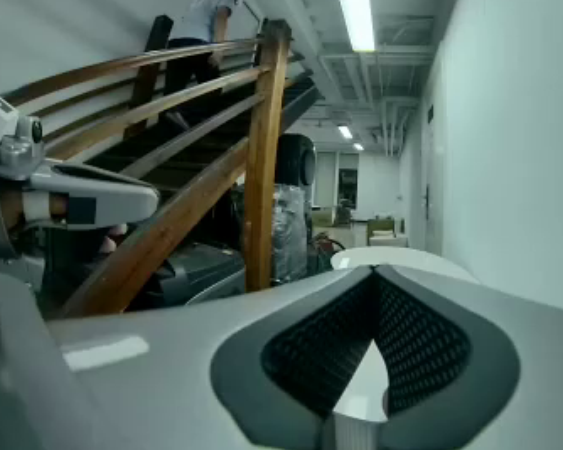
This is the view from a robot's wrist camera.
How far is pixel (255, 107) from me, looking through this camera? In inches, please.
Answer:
64.5 inches
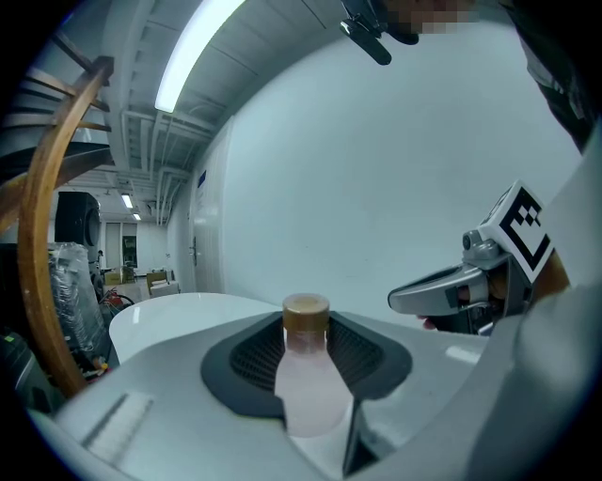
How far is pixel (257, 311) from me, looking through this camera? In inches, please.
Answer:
19.6 inches
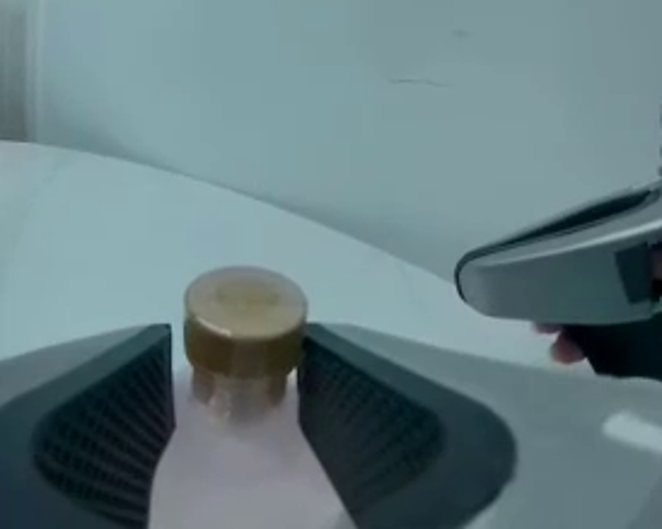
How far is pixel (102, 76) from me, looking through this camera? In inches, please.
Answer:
18.8 inches
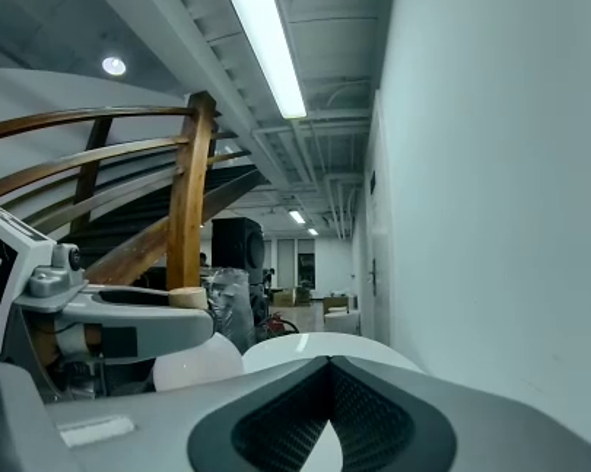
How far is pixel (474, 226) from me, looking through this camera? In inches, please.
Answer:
12.5 inches
